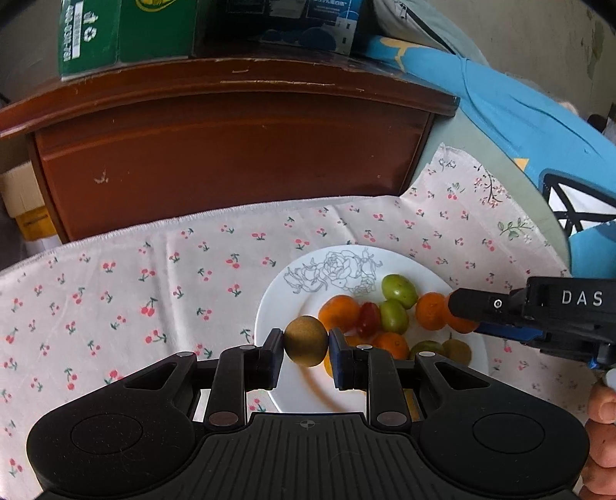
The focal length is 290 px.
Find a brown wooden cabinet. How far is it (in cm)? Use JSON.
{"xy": [230, 153], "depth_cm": 25.2}
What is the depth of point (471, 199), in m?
0.302
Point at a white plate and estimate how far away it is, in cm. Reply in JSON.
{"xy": [277, 292], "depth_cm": 23.0}
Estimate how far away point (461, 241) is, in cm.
32.6
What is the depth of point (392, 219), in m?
0.351
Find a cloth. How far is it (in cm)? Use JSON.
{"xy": [115, 289], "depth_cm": 21.2}
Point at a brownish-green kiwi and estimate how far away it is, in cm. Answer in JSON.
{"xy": [305, 346], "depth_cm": 13.9}
